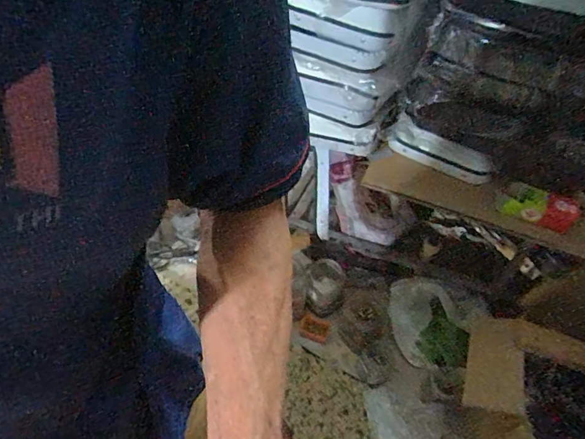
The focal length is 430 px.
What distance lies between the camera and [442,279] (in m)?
1.51

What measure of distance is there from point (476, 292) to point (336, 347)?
0.51m

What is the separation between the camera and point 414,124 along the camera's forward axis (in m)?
1.13

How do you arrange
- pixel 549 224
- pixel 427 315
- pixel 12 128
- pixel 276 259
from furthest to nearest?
pixel 427 315, pixel 549 224, pixel 276 259, pixel 12 128

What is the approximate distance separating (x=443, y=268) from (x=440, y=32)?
2.769 ft

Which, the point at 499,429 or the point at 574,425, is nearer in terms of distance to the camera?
the point at 574,425

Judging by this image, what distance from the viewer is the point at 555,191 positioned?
0.88m

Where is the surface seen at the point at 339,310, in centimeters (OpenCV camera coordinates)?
(16.8, 32.0, 148.5)

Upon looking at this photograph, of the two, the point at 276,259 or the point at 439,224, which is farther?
the point at 439,224

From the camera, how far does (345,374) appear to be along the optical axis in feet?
4.37

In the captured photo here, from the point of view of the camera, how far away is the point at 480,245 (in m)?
1.56

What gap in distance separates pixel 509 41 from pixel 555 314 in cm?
86.1

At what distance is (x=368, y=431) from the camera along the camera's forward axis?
47.42 inches

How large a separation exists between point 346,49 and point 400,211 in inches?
30.05

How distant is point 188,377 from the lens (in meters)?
0.45

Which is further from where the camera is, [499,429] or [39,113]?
[499,429]

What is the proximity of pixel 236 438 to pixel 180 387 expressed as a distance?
0.21 metres

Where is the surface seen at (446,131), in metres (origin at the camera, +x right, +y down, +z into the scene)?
(0.388, -0.221, 1.057)

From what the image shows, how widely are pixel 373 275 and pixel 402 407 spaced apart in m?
0.49

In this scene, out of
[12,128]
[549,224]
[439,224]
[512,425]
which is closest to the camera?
[12,128]

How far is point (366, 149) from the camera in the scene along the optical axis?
1147 mm

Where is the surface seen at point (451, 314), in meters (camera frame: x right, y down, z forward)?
(0.539, 0.321, 1.420)

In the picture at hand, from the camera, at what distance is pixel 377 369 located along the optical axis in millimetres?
1336
